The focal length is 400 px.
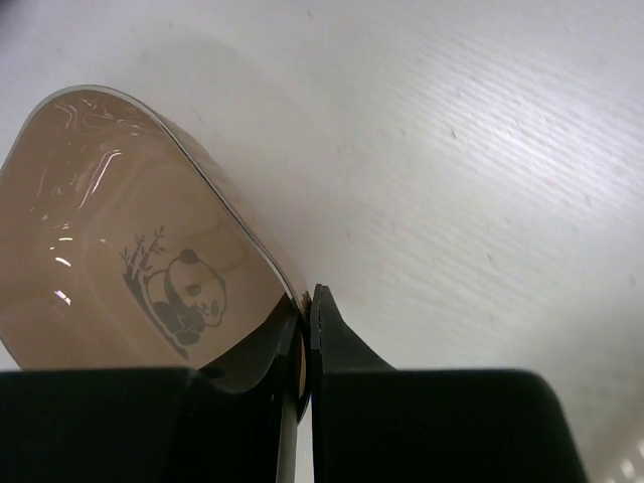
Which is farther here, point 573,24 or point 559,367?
point 559,367

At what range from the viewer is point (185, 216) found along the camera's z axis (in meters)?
0.177

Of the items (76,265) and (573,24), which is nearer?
(573,24)

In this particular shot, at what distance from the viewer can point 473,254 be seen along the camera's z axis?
17.3 centimetres

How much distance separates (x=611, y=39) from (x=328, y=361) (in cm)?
16.7

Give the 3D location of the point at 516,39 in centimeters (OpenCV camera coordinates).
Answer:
(7.7, -8.1, 15.6)

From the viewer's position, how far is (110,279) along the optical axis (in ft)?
0.618

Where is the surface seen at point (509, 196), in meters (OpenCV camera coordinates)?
(0.078, -0.020, 0.167)

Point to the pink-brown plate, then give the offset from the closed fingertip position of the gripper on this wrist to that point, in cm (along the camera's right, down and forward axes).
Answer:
[121,252], offset (-9.0, -1.6, 3.6)

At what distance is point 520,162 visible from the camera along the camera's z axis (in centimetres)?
16.4

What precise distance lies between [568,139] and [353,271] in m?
0.104

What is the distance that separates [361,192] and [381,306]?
5.3cm

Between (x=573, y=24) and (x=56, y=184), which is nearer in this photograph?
(x=573, y=24)

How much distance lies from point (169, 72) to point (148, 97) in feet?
0.049

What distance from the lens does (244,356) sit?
8.3 cm

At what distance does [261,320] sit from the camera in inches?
6.99

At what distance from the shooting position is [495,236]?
0.171 m

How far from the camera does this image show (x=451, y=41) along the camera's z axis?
0.525 feet
